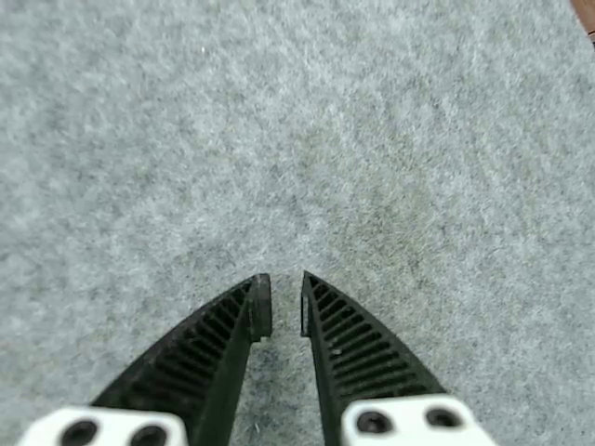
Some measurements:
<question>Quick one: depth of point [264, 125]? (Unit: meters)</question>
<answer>0.138 meters</answer>
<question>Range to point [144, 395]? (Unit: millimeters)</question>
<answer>82 millimeters</answer>
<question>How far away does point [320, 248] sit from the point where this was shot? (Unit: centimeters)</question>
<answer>14.3 centimeters</answer>
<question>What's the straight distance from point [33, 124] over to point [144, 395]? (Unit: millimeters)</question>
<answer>81 millimeters</answer>
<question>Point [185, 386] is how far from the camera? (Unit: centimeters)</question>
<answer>8.5 centimeters</answer>
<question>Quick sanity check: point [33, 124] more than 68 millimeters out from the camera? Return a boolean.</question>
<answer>true</answer>
